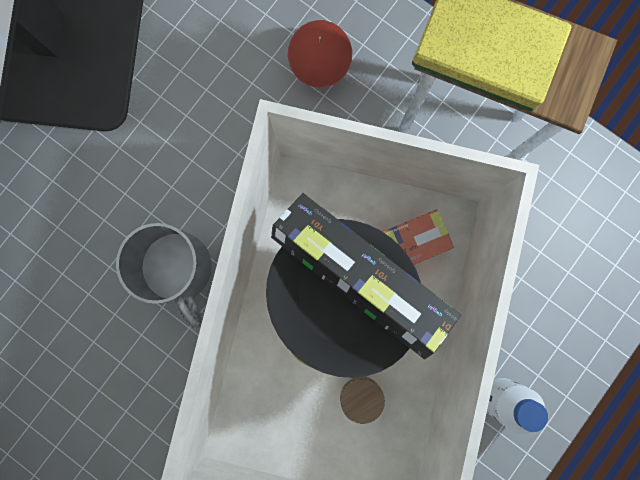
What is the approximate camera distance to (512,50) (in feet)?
1.554

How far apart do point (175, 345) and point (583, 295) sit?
0.480 m

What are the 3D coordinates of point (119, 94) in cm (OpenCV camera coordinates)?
(-24.0, -17.4, 70.5)

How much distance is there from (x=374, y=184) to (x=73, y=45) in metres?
0.399

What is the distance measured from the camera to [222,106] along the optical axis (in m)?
0.714

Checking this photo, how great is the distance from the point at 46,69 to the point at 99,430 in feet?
1.415

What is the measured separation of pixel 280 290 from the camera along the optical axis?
1.844 ft

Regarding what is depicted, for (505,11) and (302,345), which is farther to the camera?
(302,345)

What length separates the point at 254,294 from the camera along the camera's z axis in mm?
690

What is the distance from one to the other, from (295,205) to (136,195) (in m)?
0.248

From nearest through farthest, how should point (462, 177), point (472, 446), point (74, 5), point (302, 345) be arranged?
point (472, 446) < point (302, 345) < point (462, 177) < point (74, 5)

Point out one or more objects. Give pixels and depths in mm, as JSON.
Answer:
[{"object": "sponge", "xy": [493, 48], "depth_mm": 474}, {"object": "box", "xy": [365, 276], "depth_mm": 535}]

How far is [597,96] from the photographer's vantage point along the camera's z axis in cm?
160.3

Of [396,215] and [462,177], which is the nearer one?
[462,177]

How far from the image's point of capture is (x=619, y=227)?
0.697 m

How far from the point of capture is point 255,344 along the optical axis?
684 mm

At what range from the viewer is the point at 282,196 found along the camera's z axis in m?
0.700

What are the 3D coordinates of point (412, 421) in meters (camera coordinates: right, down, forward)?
(0.106, 0.208, 0.675)
